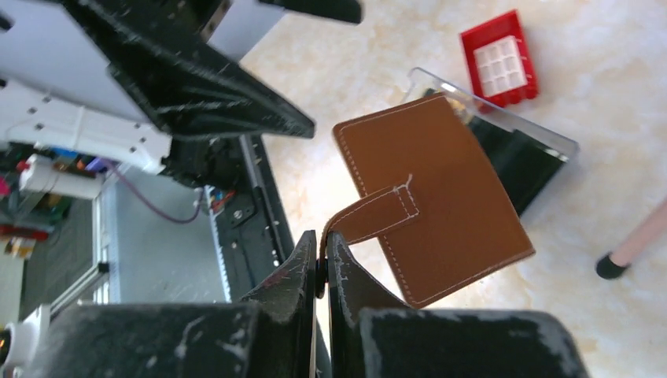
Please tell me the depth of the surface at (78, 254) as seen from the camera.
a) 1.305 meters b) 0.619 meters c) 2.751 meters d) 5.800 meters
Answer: c) 2.751 meters
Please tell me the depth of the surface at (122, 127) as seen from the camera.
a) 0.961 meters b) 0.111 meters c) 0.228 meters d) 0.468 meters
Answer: d) 0.468 meters
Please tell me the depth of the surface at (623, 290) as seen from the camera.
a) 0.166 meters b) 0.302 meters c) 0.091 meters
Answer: b) 0.302 meters
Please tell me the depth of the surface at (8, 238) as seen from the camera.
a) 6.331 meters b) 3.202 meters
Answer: b) 3.202 meters
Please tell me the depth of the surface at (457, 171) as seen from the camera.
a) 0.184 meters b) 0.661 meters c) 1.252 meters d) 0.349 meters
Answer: a) 0.184 meters
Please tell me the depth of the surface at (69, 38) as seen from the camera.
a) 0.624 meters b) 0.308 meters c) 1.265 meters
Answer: a) 0.624 meters
